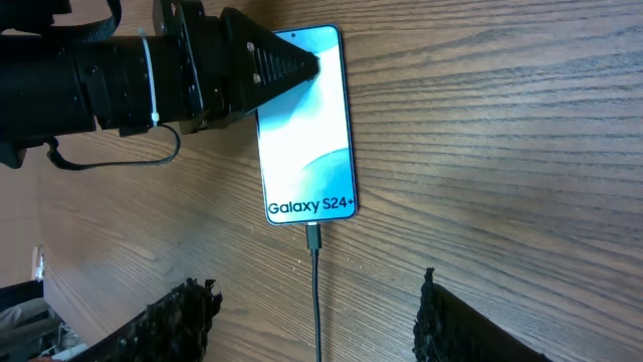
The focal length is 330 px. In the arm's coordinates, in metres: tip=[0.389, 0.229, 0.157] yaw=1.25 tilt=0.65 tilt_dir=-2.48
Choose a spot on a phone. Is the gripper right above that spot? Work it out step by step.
Phone: pixel (302, 119)
Going straight down, the gripper lands at: (444, 212)
Gap right in the picture ≈ -0.110 m
Gap up in the picture ≈ 0.070 m
Picture right, in the arm's axes = (cos(yaw), sin(yaw)) = (cos(1.25), sin(1.25)) = (0.315, 0.949)
Picture up, in the arm's axes = (-sin(yaw), cos(yaw)) = (-0.949, 0.315)
Move = gap right * picture right + gap up * picture up = -0.110 * (0.315, 0.949) + 0.070 * (-0.949, 0.315) = (-0.101, -0.082) m
Goal = tip + move = (0.389, 0.229) + (-0.101, -0.082) = (0.288, 0.147) m
Length of the move = sqrt((-0.101)^2 + (-0.082)^2) = 0.130 m
Lined up (within 0.02 m)? 0.130 >= 0.02, so no
